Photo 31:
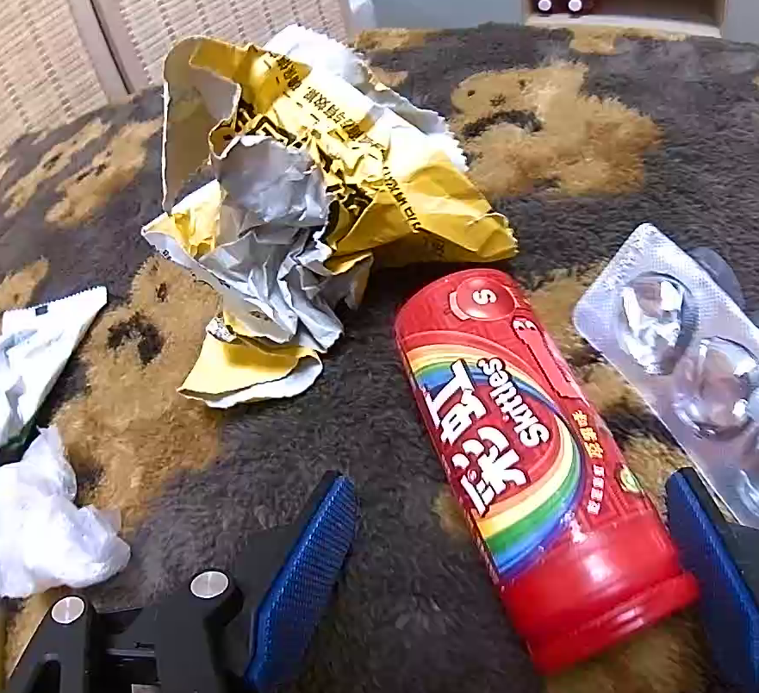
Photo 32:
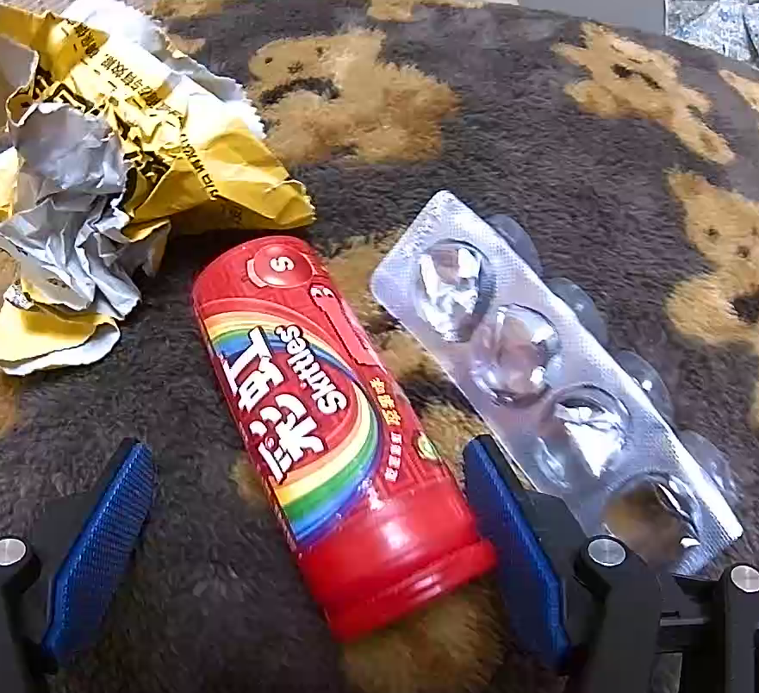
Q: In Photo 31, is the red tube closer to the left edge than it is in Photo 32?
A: No
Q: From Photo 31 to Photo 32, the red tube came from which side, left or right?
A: Right
